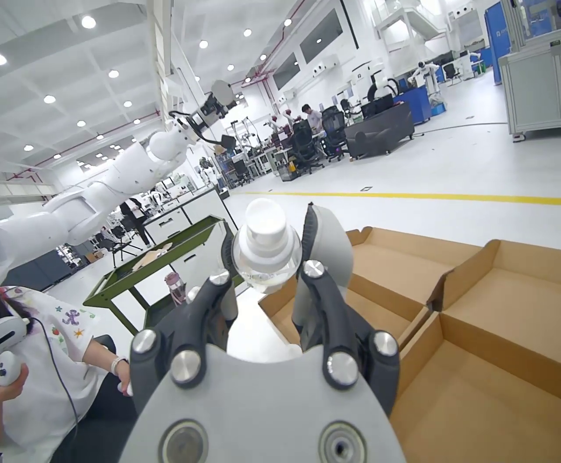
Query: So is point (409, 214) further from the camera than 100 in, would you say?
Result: No.
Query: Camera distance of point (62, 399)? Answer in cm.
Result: About 50.2 cm.
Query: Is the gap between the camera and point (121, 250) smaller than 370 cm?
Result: No.
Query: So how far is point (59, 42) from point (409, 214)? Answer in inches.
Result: About 207.9 in.
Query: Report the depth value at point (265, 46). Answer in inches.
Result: About 238.9 in.
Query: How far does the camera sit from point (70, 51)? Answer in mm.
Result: About 3252 mm.
